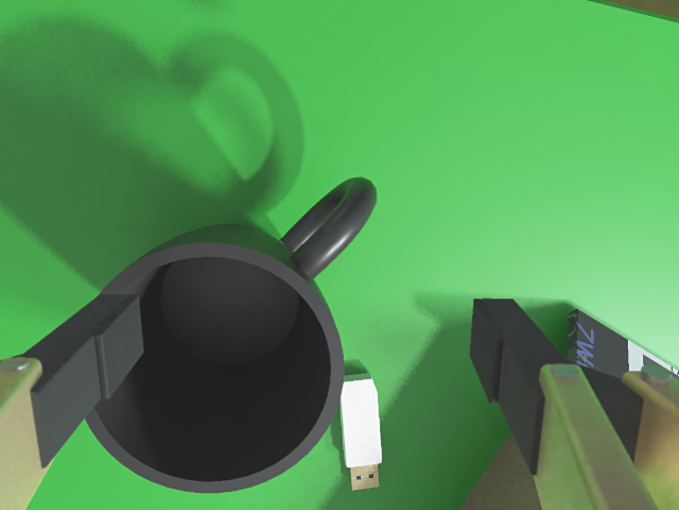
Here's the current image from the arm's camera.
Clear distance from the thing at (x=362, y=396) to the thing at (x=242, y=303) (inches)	0.9 inches
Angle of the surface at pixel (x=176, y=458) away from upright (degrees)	2 degrees
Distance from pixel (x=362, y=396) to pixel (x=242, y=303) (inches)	2.4 inches
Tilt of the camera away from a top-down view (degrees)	14 degrees
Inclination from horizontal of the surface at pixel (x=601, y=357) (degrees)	49 degrees
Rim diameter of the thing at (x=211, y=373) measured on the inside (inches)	2.6 inches
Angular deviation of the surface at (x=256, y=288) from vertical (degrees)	90 degrees
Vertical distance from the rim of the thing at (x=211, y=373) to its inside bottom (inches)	2.8 inches
